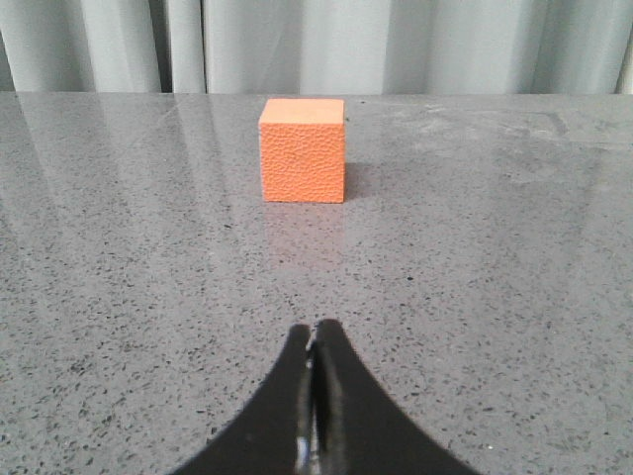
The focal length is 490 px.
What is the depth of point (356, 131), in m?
0.513
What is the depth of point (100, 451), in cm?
18.1
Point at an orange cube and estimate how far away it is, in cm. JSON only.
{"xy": [302, 148], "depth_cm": 34.1}
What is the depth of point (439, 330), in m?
0.239
